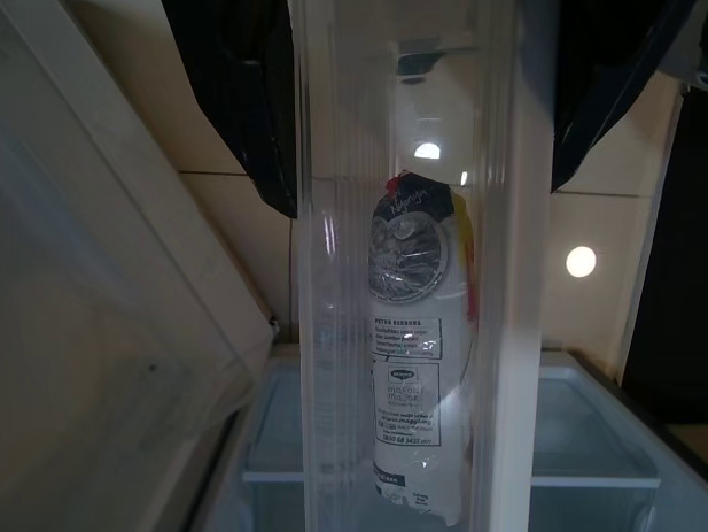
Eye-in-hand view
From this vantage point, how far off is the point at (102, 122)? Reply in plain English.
The distance from the camera to the point at (102, 122) is 51.5cm.
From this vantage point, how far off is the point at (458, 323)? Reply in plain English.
The distance from the camera to the point at (458, 323) is 10.9cm.
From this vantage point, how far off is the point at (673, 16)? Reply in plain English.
The distance from the camera to the point at (673, 16) is 6.2cm.
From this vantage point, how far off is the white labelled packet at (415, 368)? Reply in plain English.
The distance from the camera to the white labelled packet at (415, 368) is 11.6cm.
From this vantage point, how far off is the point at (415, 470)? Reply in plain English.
The distance from the camera to the point at (415, 470) is 12.1cm.
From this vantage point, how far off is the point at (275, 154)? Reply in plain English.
The distance from the camera to the point at (275, 154) is 8.3cm.
